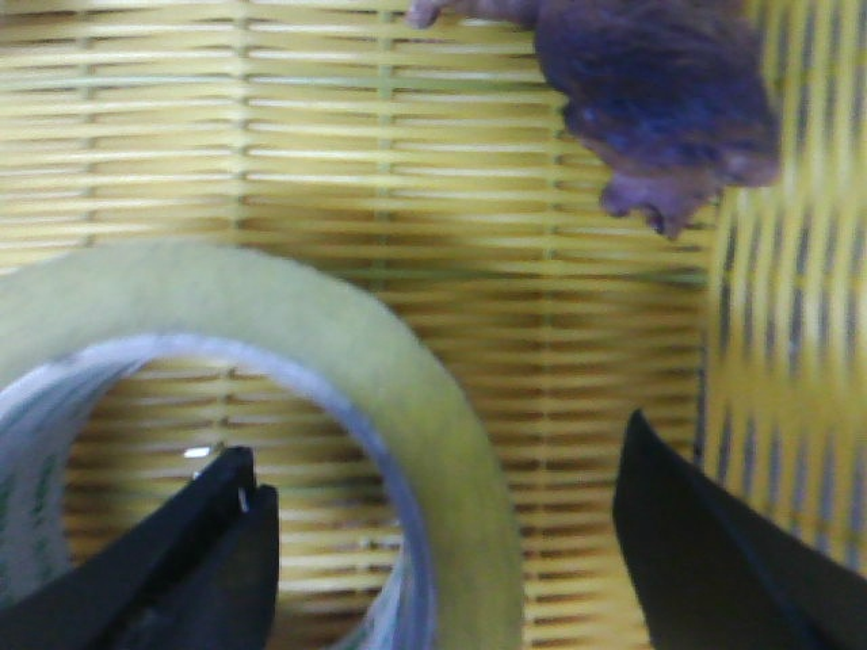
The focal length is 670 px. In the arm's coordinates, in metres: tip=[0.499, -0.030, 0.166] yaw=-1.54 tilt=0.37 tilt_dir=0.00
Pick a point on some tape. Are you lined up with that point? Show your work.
Tape: at (88, 314)
Spot straight below the gripper: (446, 492)
Offset right in the image: about -0.054 m
Offset up in the image: about 0.032 m
Image right, in the arm's axes = (cos(yaw), sin(yaw)) = (cos(-1.54), sin(-1.54)) = (0.031, -1.000)
Image up, in the arm's axes = (-sin(yaw), cos(yaw)) = (1.000, 0.031)
Move = offset right * image right + offset up * image up = -0.054 * (0.031, -1.000) + 0.032 * (1.000, 0.031) = (0.030, 0.055) m
New position = tip + move = (0.499, -0.030) + (0.030, 0.055) = (0.529, 0.025) m
Length of the move = sqrt(0.030^2 + 0.055^2) = 0.063 m
Lined up (within 0.02 m)? 0.063 >= 0.02, so no
